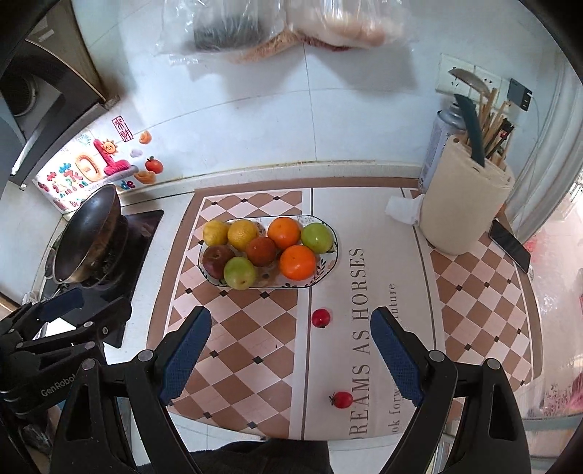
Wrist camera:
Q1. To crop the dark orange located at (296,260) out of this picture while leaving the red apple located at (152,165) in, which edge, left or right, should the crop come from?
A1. Right.

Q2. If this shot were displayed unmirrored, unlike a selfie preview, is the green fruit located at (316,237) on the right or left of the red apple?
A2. Right.

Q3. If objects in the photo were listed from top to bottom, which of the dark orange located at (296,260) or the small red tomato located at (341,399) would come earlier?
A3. The dark orange.

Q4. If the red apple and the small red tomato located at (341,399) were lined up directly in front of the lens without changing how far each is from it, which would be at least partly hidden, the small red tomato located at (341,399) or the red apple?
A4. The red apple.

